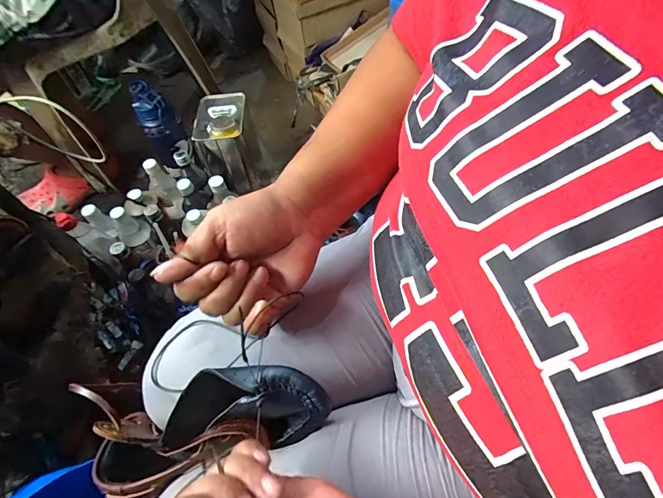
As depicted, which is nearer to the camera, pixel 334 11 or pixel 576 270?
pixel 576 270

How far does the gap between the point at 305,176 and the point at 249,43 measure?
1.215 meters

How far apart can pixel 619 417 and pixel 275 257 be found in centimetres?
21.7

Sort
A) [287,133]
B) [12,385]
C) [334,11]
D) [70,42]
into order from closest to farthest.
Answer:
[12,385]
[70,42]
[334,11]
[287,133]

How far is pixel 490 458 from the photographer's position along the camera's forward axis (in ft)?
0.616

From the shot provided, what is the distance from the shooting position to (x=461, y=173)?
0.163 metres

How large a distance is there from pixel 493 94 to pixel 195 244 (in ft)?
0.664

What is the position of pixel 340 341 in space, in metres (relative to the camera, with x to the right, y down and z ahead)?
(0.008, 0.078, 0.317)

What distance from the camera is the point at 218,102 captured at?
0.855 m

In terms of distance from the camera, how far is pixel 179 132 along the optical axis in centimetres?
86.7

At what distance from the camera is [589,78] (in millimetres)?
136

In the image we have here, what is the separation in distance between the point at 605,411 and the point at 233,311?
0.219m

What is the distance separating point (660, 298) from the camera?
0.117m

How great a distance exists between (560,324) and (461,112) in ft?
0.311

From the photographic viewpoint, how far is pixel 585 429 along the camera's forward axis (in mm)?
127

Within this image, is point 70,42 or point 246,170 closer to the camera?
point 70,42

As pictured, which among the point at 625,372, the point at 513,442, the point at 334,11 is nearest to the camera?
the point at 625,372

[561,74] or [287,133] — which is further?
[287,133]

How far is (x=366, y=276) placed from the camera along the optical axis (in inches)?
13.00

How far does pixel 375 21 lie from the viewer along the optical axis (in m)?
1.029

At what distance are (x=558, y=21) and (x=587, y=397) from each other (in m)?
0.137

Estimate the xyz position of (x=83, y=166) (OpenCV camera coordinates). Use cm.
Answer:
(-63.7, -21.1, 96.0)

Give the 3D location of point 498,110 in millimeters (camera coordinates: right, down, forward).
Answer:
(68, -57, 154)
